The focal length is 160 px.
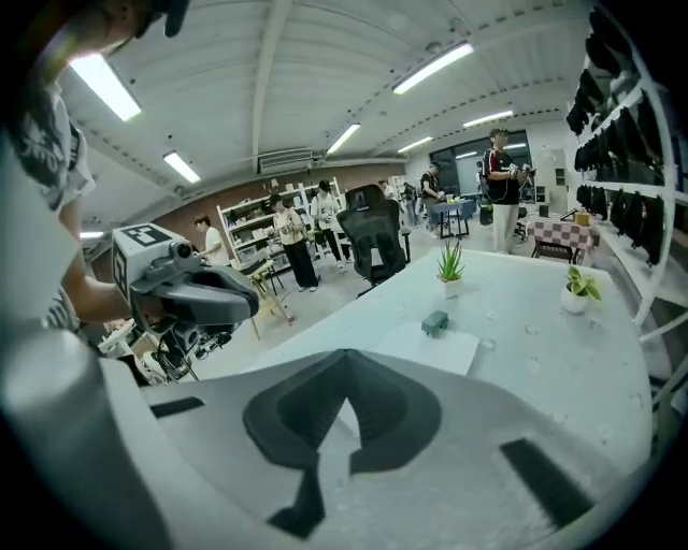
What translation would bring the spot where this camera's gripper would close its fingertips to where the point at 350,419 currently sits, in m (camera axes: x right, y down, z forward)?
(0.013, 0.145, 0.064)

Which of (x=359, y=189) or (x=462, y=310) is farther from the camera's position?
(x=359, y=189)

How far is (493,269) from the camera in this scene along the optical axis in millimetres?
381

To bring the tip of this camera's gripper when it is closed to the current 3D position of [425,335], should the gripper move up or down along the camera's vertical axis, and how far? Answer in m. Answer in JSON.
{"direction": "down", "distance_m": 0.067}

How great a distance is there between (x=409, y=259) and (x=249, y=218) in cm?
369.3

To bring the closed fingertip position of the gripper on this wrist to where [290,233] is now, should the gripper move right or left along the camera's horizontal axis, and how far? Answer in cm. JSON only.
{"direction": "left", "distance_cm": 78.1}

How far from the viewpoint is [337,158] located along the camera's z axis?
172.67 inches

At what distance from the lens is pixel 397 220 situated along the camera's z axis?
49.37 inches

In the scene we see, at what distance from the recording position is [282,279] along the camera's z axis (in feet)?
11.170

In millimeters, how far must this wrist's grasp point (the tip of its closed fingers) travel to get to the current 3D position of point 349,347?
218

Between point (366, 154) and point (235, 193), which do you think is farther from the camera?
point (366, 154)

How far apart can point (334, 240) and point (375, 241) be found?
156.5 cm

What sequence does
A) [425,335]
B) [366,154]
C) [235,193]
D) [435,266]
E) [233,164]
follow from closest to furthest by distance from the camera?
[425,335] → [435,266] → [233,164] → [235,193] → [366,154]

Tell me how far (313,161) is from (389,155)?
2.784 meters

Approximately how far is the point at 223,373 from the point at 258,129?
11.122 ft

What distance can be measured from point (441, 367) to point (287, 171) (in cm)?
502.3

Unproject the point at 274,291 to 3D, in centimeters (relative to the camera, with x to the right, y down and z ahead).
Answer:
(-129.8, 38.9, 278.2)

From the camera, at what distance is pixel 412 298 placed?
0.391 metres

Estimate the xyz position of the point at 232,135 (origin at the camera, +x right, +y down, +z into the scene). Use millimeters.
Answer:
(-1985, -2351, 1989)

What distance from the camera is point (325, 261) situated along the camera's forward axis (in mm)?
3860

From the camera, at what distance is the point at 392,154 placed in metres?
4.890

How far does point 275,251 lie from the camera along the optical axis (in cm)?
366.8

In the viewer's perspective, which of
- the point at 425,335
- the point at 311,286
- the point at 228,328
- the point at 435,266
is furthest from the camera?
the point at 311,286

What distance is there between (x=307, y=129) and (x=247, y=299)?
4.047 metres

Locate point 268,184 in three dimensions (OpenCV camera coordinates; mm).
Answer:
(-2083, -2296, 3786)

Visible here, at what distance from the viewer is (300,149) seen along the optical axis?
3.369 metres

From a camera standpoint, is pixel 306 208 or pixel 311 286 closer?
pixel 311 286
